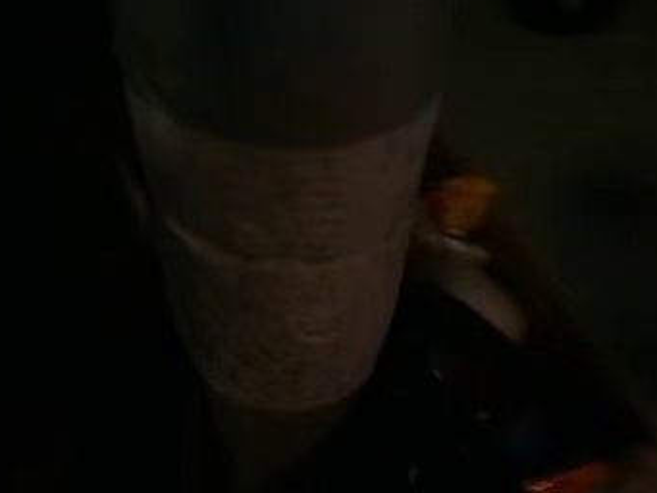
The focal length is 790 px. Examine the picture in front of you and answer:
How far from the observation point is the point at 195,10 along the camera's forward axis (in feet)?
0.186

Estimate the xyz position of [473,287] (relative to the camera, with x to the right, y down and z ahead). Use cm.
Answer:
(12.5, 3.6, 71.3)

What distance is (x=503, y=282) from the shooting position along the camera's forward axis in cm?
74.8

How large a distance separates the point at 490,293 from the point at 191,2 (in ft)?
2.231

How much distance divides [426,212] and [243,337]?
682mm

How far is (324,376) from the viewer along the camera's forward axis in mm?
73

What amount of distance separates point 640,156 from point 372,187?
3.225 ft

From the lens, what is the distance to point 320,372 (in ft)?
0.236

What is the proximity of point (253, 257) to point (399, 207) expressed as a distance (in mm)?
12

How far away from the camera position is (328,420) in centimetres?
7.9

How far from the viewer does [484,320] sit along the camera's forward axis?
69.2 cm

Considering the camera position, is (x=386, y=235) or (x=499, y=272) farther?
(x=499, y=272)

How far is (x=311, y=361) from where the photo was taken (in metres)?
0.070

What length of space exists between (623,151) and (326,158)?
0.982 meters

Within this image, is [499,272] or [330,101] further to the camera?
[499,272]

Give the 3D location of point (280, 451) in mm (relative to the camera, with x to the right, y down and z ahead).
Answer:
(-5, 21, 82)

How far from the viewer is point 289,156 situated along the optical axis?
0.056 m

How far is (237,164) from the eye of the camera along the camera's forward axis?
2.20 inches

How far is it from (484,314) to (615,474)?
160mm

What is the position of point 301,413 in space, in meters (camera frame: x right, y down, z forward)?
(-0.003, 0.016, 0.077)
